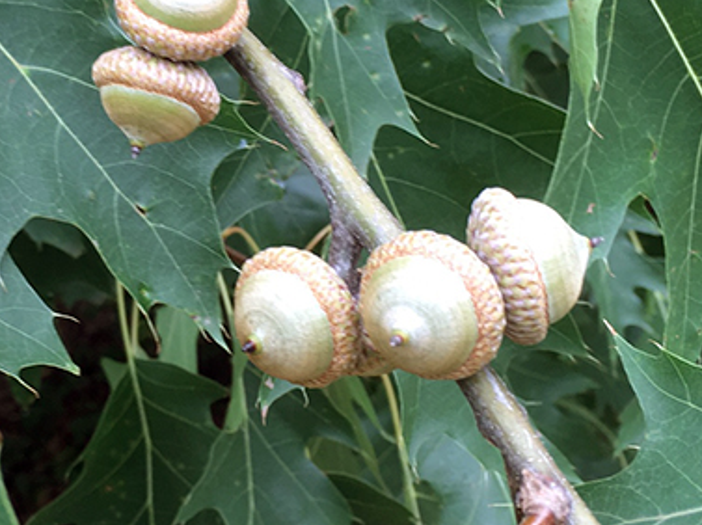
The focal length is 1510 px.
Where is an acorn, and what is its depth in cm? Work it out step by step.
Position in the image: (529, 259)
Edges: (498, 188), (553, 321)
Apparent size = √((553 - 498)² + (321 - 188)²) = 144 px
Real size ≈ 2.0 cm
Distance from the camera = focal length · real size / apparent size = 1510 · 2.0 / 144 = 21.0 cm
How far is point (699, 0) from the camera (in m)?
0.263
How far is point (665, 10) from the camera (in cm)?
26.6
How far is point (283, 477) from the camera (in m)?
0.318
